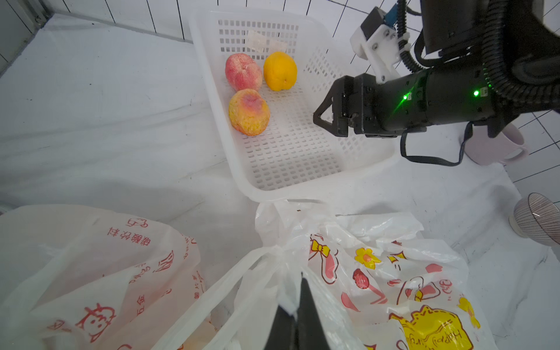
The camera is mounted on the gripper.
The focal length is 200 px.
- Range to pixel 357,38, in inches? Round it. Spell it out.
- ten inches
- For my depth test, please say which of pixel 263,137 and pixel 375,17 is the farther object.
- pixel 263,137
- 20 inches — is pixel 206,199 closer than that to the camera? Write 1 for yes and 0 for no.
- 1
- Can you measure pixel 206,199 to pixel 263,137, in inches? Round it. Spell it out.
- six inches
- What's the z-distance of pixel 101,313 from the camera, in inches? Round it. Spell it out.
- five inches
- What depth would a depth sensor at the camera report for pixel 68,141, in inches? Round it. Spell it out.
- eleven inches
